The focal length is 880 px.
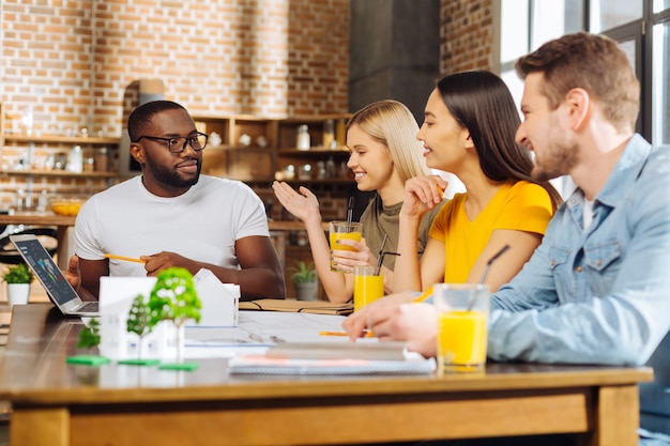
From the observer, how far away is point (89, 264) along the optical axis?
308cm

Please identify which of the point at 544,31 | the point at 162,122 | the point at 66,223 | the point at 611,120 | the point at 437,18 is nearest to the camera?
the point at 611,120

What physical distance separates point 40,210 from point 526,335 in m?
7.99

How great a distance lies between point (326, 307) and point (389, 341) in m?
0.94

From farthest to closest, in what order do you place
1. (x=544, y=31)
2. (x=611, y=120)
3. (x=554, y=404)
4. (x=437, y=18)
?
1. (x=437, y=18)
2. (x=544, y=31)
3. (x=611, y=120)
4. (x=554, y=404)

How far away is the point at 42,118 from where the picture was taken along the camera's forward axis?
8930mm

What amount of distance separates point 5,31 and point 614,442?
8717 millimetres

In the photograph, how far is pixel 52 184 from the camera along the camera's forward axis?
8812 millimetres

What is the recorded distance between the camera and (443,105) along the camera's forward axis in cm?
225

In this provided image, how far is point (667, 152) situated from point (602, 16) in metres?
5.40

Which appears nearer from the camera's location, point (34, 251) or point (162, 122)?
point (34, 251)

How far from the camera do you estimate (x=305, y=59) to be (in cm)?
976

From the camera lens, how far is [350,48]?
9781 millimetres

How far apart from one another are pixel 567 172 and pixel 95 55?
8.20m

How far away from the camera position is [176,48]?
9.30 metres

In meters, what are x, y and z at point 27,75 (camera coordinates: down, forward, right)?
(-1.50, 8.90, -3.12)

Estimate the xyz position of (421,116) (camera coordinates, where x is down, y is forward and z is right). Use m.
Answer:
(-1.01, 8.28, 0.81)

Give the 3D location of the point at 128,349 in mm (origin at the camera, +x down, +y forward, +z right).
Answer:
(201, 1395, -328)

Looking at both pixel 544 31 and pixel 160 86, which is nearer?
pixel 544 31

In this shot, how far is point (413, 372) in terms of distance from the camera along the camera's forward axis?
4.05ft

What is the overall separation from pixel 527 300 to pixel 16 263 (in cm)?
539

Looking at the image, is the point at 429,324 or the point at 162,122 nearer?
the point at 429,324

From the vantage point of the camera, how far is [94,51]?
30.0 feet
